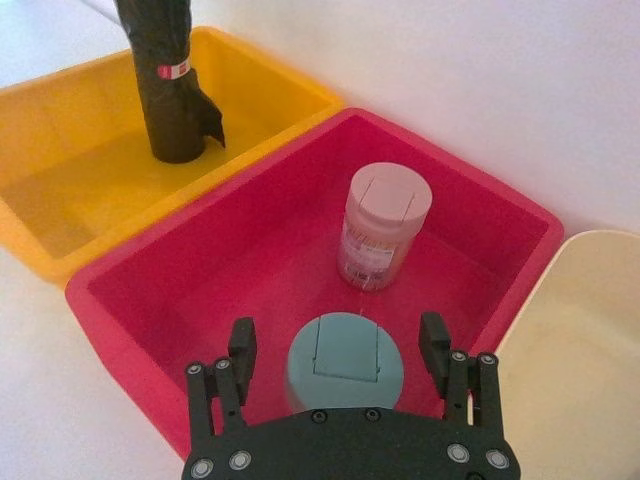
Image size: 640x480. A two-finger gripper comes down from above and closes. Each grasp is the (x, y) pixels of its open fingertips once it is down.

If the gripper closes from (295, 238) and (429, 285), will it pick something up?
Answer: No

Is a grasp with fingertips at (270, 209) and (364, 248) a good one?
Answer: No

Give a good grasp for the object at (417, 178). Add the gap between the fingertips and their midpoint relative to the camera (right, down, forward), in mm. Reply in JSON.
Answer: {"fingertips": [[329, 207], [434, 239]], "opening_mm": 72, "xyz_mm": [39, -11, 259]}

